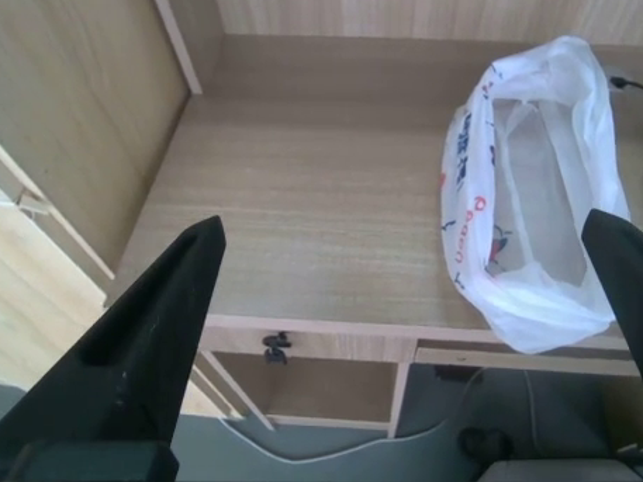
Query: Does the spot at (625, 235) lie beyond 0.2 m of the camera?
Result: No
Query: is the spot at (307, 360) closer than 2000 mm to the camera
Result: Yes
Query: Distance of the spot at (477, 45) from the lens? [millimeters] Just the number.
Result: 692
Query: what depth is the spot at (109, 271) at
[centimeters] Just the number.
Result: 53.6
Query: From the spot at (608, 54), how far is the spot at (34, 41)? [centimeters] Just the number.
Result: 71.3
